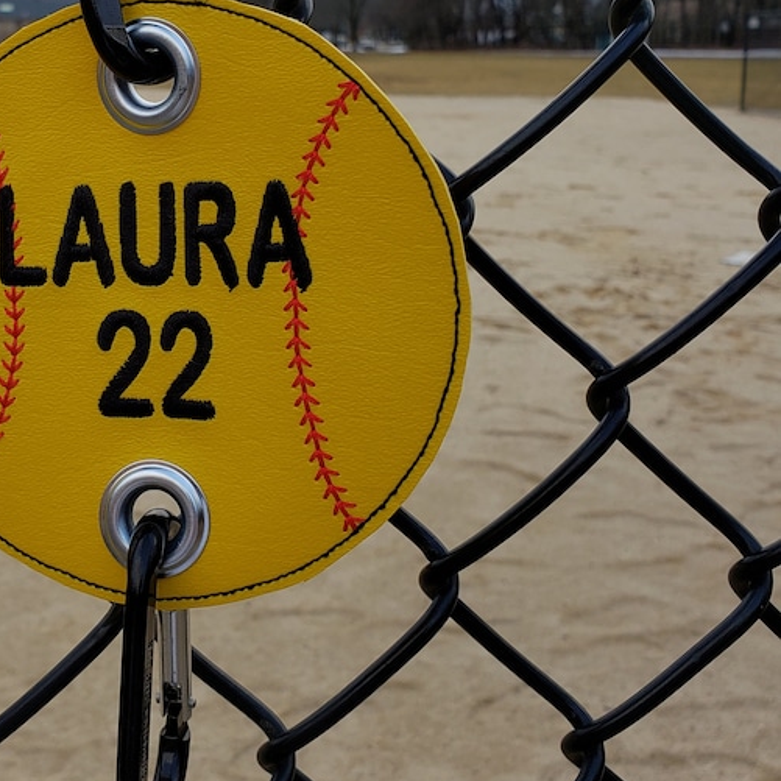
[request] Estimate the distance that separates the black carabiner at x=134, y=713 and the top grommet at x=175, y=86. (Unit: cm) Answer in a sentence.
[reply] A straight line from the black carabiner at x=134, y=713 to the top grommet at x=175, y=86 would be 11.4 centimetres long.
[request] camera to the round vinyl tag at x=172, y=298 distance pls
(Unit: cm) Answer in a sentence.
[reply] The camera's distance to the round vinyl tag at x=172, y=298 comes out to 35.5 centimetres.
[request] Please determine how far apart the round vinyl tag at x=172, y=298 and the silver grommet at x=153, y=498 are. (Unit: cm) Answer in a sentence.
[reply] In the real scene, the round vinyl tag at x=172, y=298 and the silver grommet at x=153, y=498 are separated by 4.2 centimetres, point to point.
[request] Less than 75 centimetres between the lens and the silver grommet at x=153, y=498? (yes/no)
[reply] yes
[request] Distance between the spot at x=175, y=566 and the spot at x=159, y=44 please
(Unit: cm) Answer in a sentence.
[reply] Going straight from the spot at x=175, y=566 to the spot at x=159, y=44 covers 9.9 centimetres.
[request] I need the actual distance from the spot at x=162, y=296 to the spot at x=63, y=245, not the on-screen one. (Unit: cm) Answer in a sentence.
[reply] A straight line from the spot at x=162, y=296 to the spot at x=63, y=245 would be 2.1 centimetres long.
